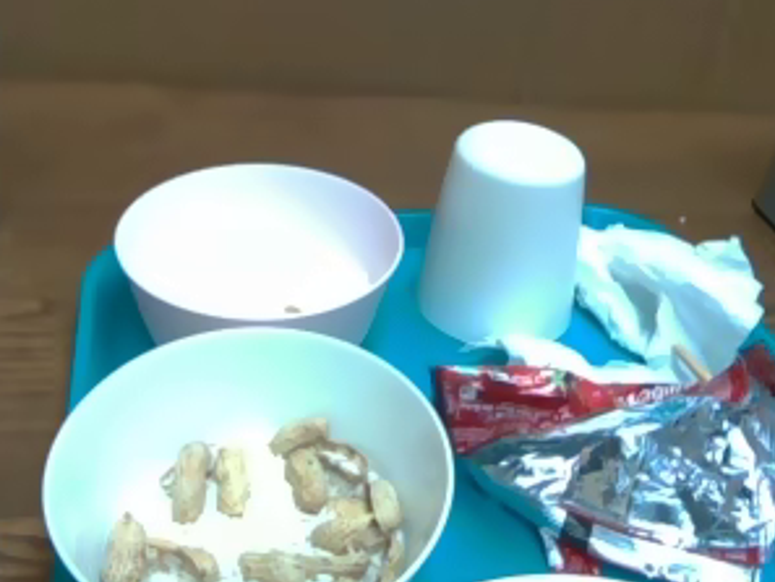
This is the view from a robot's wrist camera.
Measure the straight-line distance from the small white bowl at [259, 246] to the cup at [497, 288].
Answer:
4.5 inches
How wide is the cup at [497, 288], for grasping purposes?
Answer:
2.5 inches
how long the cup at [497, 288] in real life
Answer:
3.8 inches
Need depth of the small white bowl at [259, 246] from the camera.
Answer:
15.8 inches
